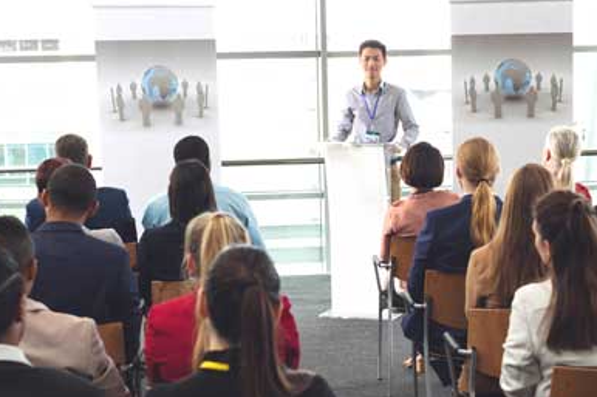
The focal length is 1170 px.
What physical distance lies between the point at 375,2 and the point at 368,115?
233 centimetres

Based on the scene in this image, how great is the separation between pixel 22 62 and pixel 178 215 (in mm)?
5670

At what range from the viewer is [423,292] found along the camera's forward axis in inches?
201

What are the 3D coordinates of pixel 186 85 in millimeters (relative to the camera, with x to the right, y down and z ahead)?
(-819, -824, 8575)

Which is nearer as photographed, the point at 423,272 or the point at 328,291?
the point at 423,272

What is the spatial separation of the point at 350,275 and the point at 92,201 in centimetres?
362

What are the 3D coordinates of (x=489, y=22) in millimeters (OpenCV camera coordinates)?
(1383, -1276, 8465)

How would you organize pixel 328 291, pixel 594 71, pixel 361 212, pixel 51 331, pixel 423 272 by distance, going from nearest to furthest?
1. pixel 51 331
2. pixel 423 272
3. pixel 361 212
4. pixel 328 291
5. pixel 594 71

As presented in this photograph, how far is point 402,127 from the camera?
840cm

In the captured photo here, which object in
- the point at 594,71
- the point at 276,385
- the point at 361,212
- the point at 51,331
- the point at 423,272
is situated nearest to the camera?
the point at 276,385

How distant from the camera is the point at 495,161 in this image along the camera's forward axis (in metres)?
5.33

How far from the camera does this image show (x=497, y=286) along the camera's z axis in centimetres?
433

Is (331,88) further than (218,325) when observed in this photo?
Yes

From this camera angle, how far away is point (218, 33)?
1020cm

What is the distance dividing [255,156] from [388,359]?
3420 mm

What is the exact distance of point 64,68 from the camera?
33.6 feet

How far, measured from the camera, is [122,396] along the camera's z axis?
3.38 metres

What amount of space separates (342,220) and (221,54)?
2995 mm

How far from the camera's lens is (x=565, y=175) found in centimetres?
603

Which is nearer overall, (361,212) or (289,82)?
(361,212)

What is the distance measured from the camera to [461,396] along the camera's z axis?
4745mm

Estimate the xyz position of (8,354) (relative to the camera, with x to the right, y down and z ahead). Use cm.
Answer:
(-64, 35, 260)

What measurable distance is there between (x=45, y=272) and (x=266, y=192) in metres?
5.91
